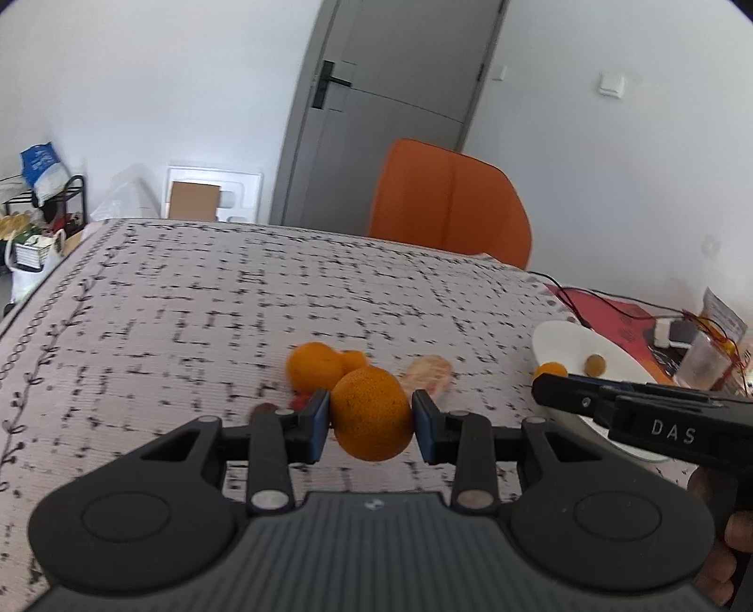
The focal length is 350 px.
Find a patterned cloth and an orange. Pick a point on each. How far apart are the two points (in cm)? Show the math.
Patterned cloth: at (163, 324), depth: about 24.1 cm
Orange: at (315, 366), depth: about 21.6 cm
Gap in the image plane: about 13.2 cm
Depth gap = 24.1 - 21.6 = 2.5 cm
Total distance = sqrt(gap in the image plane^2 + depth gap^2) = sqrt(13.2^2 + 2.5^2) = 13.4 cm
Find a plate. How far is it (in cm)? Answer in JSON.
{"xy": [565, 342], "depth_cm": 35.3}
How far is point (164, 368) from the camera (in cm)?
20.7
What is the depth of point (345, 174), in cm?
158.6
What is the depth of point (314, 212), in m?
1.65
